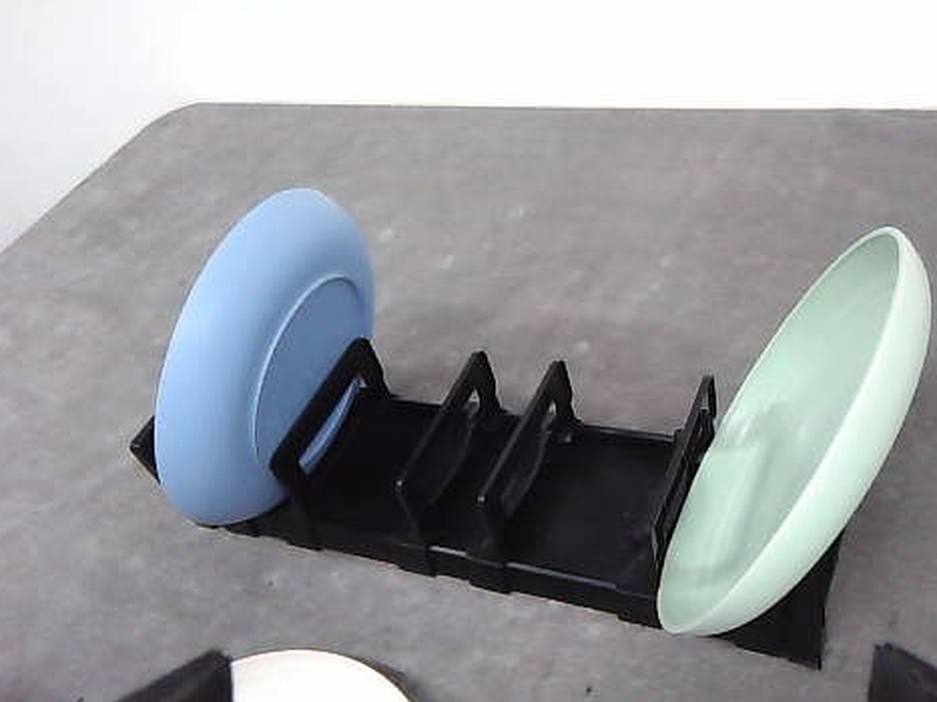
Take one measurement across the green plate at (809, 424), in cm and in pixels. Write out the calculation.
Physical size ≈ 17.2 cm
Edge pixels: (689, 632), (914, 250)
Size in the image = √((914 - 689)² + (632 - 250)²) = 443 px
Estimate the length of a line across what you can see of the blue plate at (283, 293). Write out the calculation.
Physical size ≈ 18.2 cm
Edge pixels: (177, 506), (336, 207)
Size in the image = √((336 - 177)² + (506 - 207)²) = 339 px
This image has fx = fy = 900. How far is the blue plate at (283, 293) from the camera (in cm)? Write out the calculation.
Distance from the camera = focal length × physical size / size in the image = 900 × 18.2 / 339 = 48.3 cm
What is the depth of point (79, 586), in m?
0.58
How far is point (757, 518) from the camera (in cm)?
45.2
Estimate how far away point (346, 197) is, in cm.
81.7
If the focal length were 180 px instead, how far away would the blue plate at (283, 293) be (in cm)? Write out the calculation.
Distance from the camera = focal length × physical size / size in the image = 180 × 18.2 / 339 = 9.7 cm
